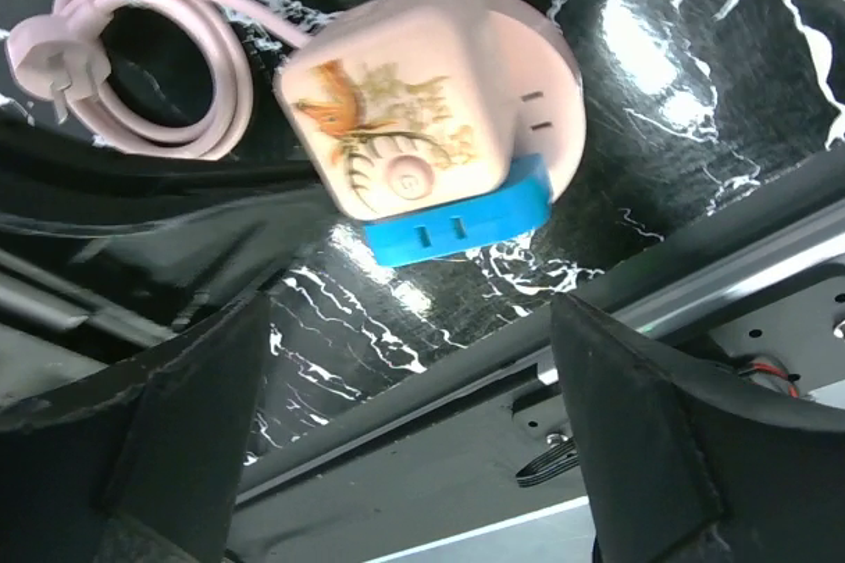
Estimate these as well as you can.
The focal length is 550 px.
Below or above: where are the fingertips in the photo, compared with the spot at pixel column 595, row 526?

In the photo, the fingertips are above the spot at pixel column 595, row 526.

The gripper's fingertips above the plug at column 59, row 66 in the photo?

No.

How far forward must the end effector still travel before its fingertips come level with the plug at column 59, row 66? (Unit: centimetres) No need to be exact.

It's 12 cm.

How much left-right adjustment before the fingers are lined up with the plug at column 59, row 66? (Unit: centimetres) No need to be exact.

15 cm to the left, approximately.

